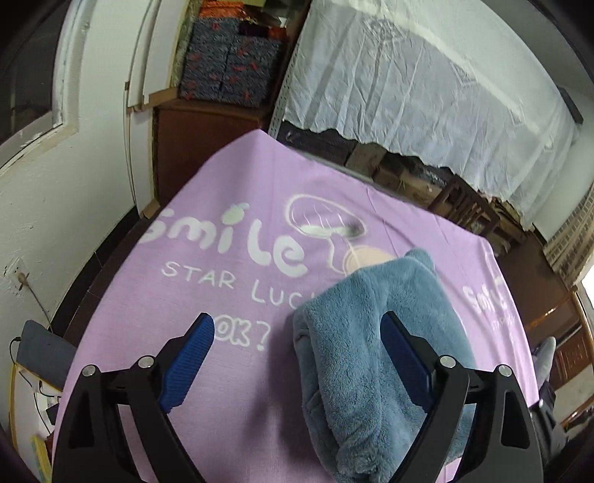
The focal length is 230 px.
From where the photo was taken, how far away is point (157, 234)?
0.255m

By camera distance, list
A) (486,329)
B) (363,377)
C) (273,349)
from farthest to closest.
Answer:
(486,329) > (273,349) > (363,377)

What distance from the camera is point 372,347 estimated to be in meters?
0.164

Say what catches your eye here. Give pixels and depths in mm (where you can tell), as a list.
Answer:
- wall (56, 193)
- folded blue fleece garment (371, 353): 161 mm
- white lace cloth (427, 93)
- wooden cabinet (201, 141): 984 mm

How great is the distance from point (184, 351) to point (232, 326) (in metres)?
0.143

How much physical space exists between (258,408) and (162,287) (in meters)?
0.157

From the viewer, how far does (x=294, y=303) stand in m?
0.259

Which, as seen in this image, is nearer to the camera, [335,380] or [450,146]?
[335,380]

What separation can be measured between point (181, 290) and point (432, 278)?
0.933 ft

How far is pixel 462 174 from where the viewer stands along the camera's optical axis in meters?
0.960

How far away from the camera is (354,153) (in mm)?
1081

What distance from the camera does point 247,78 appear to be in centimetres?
87.9

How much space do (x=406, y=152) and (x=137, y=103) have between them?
4.297 feet

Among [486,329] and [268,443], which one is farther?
[486,329]

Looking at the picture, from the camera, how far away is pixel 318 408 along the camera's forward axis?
5.71 inches

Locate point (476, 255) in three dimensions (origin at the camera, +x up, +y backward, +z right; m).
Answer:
(-0.009, -0.528, 0.536)

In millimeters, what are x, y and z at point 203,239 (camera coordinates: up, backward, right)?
(17, -268, -119)

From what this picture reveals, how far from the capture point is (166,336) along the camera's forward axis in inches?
7.12
